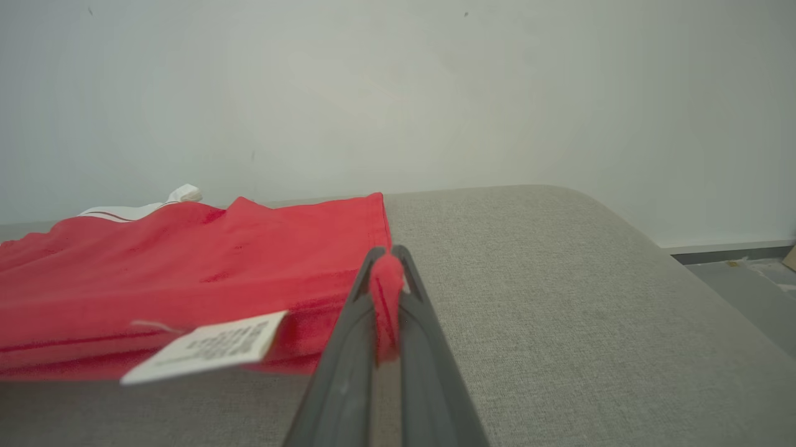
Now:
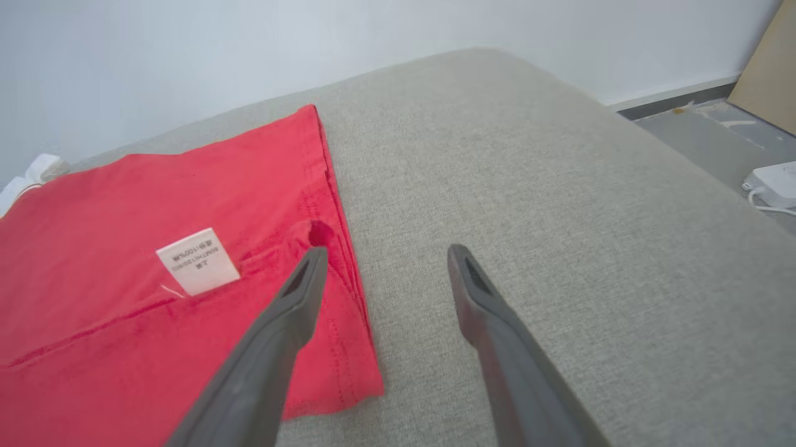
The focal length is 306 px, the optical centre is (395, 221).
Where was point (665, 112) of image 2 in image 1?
[718, 262]
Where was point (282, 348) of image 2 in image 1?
on the gripper
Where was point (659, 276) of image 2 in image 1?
out of view
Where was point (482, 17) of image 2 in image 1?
[558, 150]
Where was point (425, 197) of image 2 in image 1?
[557, 389]
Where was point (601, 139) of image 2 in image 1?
[732, 348]
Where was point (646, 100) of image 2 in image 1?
[701, 249]
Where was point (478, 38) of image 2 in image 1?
[550, 167]
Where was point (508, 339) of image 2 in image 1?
on the gripper
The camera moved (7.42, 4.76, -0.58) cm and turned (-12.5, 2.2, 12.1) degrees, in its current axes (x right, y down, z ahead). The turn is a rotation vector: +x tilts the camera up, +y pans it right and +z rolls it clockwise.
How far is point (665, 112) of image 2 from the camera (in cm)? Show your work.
In image 1: (718, 262)
Lens distortion: too large to triangulate
Depth by eye ≈ 69.0 cm
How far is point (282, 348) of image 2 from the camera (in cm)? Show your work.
In image 1: it moves with the camera, so can't triangulate
Depth by eye ≈ 7.2 cm
